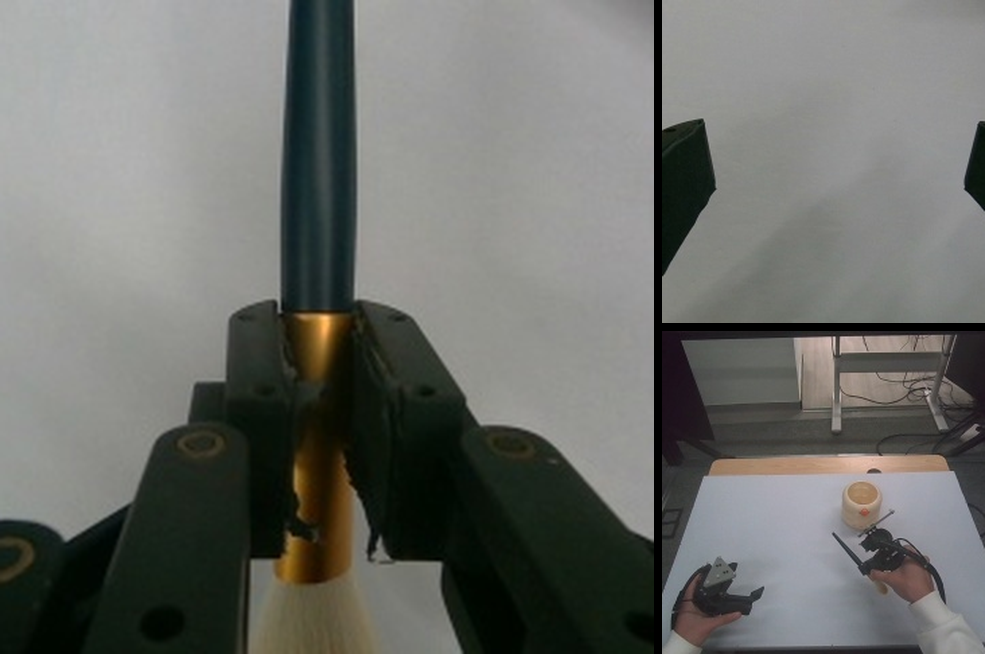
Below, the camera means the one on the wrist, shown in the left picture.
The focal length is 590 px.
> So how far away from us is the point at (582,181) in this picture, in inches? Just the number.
6.2
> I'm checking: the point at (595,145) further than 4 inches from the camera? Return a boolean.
true
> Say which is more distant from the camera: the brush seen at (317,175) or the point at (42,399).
point at (42,399)
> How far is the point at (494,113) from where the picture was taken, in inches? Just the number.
6.2
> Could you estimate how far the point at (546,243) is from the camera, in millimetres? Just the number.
156
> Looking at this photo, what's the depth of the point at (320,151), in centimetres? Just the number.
8.2
